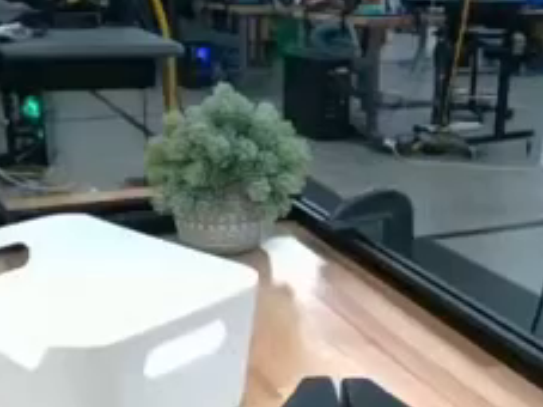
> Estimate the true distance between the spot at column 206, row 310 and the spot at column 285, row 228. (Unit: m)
0.391 m
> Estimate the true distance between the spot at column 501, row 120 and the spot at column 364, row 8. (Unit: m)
1.194 m
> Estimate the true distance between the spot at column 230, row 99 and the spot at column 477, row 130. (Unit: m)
4.581 m
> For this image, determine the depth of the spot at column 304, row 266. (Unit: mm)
685 mm
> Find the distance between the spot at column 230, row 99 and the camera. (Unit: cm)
69.6 cm
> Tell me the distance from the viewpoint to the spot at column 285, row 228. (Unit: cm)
79.0 cm
